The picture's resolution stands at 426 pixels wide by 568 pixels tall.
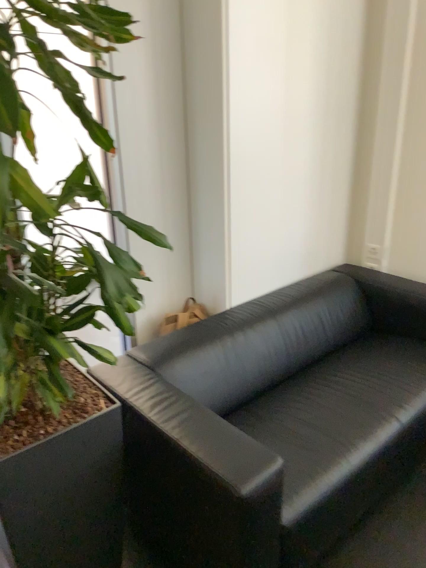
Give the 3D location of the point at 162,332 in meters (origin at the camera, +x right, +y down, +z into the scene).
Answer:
(-0.22, 0.25, 2.10)

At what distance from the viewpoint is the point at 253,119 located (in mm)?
2174

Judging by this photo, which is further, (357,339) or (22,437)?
(357,339)

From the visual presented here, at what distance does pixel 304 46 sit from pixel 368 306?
1.39m

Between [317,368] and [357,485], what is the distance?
553 millimetres

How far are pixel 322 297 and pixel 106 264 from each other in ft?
5.04

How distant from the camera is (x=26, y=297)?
1180 mm

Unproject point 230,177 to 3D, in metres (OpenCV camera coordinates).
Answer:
(0.09, -0.46, 2.16)

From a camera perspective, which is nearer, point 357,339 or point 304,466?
point 304,466

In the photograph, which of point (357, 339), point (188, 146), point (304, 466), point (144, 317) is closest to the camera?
point (304, 466)

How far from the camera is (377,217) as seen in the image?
8.85 feet

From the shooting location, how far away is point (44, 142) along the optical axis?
378 centimetres

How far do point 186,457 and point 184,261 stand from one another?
1.20 meters

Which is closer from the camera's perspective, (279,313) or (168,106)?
(168,106)

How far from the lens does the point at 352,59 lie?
103 inches

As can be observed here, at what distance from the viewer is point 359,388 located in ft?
6.63

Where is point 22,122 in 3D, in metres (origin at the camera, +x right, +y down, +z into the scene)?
(-0.34, -0.28, 0.84)

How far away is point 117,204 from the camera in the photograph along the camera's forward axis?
204 centimetres

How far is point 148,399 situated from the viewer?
5.26 ft

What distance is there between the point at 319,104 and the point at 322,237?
762 mm

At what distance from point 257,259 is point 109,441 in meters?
1.28

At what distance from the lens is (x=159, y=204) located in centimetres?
224

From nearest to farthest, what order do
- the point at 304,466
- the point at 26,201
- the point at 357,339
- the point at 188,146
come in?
the point at 26,201 → the point at 304,466 → the point at 188,146 → the point at 357,339
